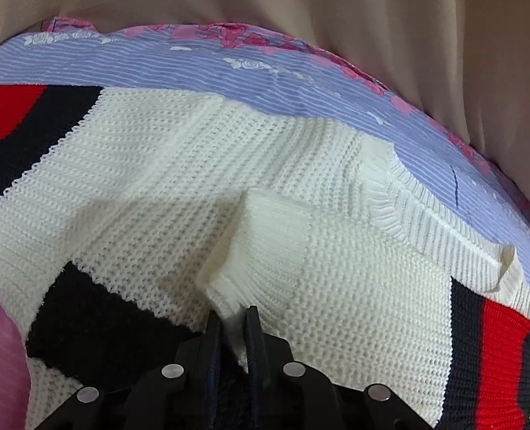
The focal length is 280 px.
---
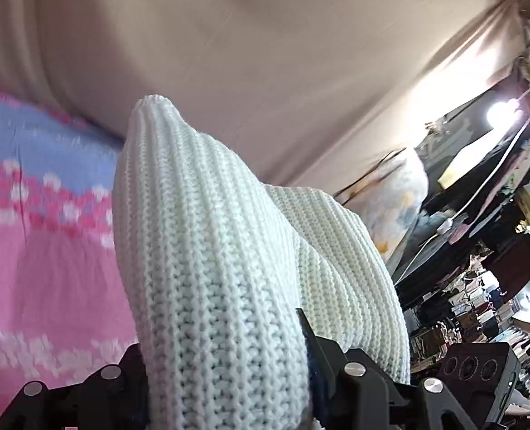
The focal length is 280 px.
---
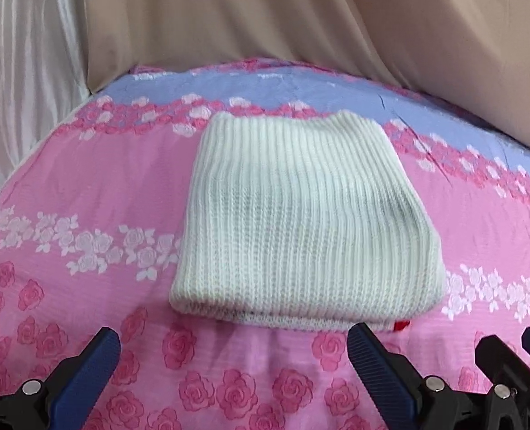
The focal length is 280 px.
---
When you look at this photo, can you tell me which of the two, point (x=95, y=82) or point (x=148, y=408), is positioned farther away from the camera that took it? Point (x=95, y=82)
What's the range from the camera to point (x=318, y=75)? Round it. Approx. 55 cm
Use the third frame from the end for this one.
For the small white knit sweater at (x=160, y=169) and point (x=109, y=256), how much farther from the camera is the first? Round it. Approx. 3 cm
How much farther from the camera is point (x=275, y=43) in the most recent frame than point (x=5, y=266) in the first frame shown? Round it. 46 cm
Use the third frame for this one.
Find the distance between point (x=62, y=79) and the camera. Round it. Approx. 40 cm
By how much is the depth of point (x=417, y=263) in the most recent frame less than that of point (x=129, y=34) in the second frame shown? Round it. 18 cm
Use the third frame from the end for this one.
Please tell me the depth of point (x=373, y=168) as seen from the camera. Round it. Approx. 19 cm
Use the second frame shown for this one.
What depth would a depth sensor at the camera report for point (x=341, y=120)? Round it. Approx. 67 cm
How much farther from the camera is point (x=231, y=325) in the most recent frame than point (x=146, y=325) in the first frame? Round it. 9 cm
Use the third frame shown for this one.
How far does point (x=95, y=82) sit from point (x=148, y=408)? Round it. Approx. 59 cm
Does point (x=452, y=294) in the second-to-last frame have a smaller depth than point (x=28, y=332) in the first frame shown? No
